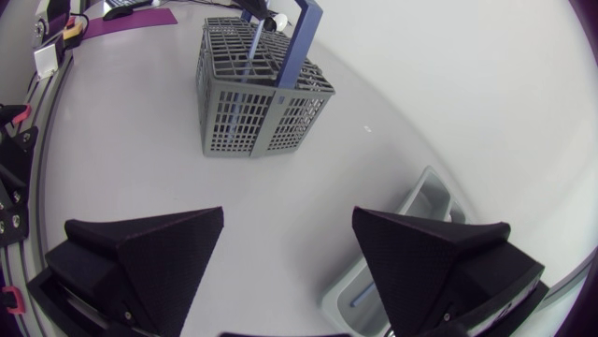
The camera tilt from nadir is 45°.
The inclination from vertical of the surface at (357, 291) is 85°.
